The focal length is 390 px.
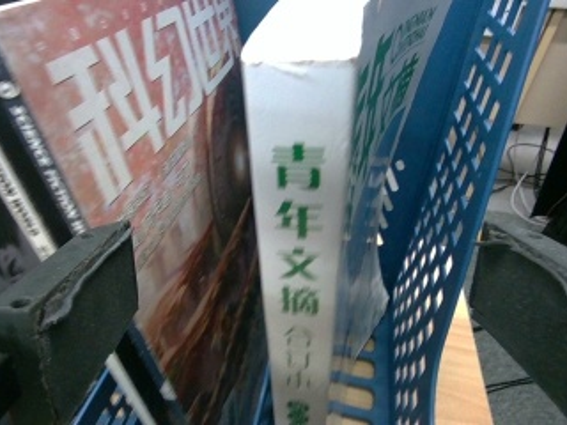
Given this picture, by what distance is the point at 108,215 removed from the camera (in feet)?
0.364

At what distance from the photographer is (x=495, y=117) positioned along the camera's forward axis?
0.168m

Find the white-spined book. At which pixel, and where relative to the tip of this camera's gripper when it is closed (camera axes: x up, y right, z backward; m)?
[298,266], offset (-0.005, -0.002, 0.032)

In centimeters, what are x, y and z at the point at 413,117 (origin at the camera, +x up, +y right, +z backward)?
(6.3, 8.7, -26.0)

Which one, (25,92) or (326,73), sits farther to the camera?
(25,92)

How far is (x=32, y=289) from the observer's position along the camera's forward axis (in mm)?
61

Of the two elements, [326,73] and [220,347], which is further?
[220,347]

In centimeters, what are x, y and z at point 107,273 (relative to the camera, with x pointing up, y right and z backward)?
(-1.3, -3.6, -7.8)

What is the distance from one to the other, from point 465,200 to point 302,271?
142mm

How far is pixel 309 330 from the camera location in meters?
0.093

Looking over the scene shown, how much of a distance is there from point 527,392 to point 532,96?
0.900 m

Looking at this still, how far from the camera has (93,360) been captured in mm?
73

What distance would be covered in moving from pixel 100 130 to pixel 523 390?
1.259 meters

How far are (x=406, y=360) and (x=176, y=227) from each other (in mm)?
180

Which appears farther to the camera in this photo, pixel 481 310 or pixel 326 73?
pixel 481 310

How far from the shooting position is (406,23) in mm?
159

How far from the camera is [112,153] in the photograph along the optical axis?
111 mm

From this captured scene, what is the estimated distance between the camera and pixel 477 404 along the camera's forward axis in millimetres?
284
